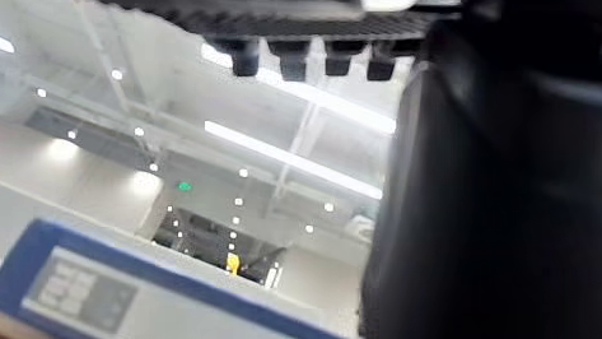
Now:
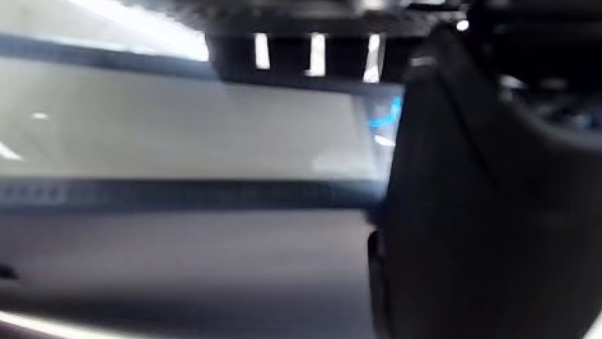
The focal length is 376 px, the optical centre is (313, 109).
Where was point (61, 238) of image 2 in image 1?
out of view
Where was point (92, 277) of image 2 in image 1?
out of view
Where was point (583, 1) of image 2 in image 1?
on the gripper
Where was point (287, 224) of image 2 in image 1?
out of view
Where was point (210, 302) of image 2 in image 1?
out of view
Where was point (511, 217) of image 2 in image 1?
on the gripper
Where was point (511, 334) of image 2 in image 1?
on the gripper
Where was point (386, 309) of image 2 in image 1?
on the gripper
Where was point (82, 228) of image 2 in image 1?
out of view
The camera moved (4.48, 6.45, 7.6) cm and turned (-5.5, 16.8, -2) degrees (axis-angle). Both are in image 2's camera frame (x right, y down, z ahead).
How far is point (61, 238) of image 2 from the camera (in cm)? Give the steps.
Same point in image 1: out of view, so can't triangulate
Estimated depth ≈ 6.8 cm
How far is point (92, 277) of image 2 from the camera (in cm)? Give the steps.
Same point in image 1: out of view, so can't triangulate
Estimated depth ≈ 8.2 cm
